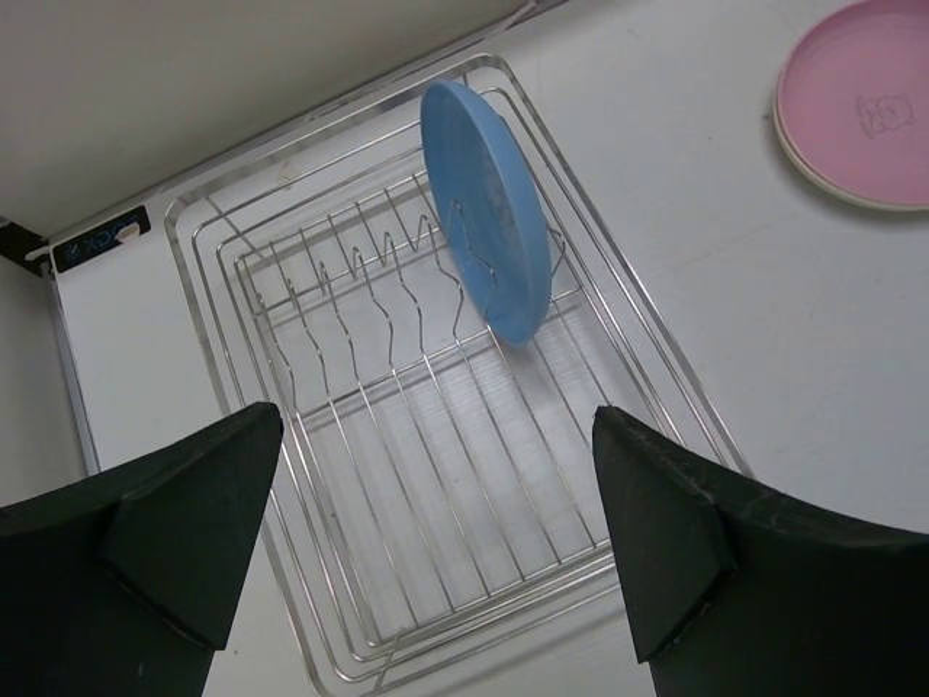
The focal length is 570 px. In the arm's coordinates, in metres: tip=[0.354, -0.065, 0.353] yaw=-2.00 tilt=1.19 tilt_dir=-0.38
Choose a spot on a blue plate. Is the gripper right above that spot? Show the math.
Blue plate: at (488, 209)
Going straight down, the gripper lands at: (496, 496)
Offset right in the picture ≈ 0.001 m
Offset up in the picture ≈ 0.212 m
Picture right, in the arm's axes = (cos(yaw), sin(yaw)) = (cos(-2.00), sin(-2.00)) = (-0.416, -0.909)
Picture up, in the arm's axes = (-sin(yaw), cos(yaw)) = (0.909, -0.416)
Move = offset right × picture right + offset up × picture up = 0.001 × (-0.416, -0.909) + 0.212 × (0.909, -0.416) = (0.192, -0.089) m
New position = tip + move = (0.354, -0.065) + (0.192, -0.089) = (0.546, -0.154) m
Length of the move = √(0.192² + (-0.089)²) = 0.212 m
Lined up (within 0.02 m)? 0.212 ≥ 0.02, so no
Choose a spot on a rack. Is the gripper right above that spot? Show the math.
Rack: at (437, 530)
Going straight down, the gripper lands at: (496, 496)
Offset right in the picture ≈ -0.049 m
Offset up in the picture ≈ -0.028 m
Picture right, in the arm's axes = (cos(yaw), sin(yaw)) = (cos(-2.00), sin(-2.00)) = (-0.416, -0.909)
Picture up, in the arm's axes = (-sin(yaw), cos(yaw)) = (0.909, -0.416)
Move = offset right × picture right + offset up × picture up = -0.049 × (-0.416, -0.909) + (-0.028) × (0.909, -0.416) = (-0.005, 0.056) m
New position = tip + move = (0.354, -0.065) + (-0.005, 0.056) = (0.349, -0.009) m
Length of the move = √((-0.005)² + 0.056²) = 0.056 m
Lined up (within 0.02 m)? 0.056 ≥ 0.02, so no
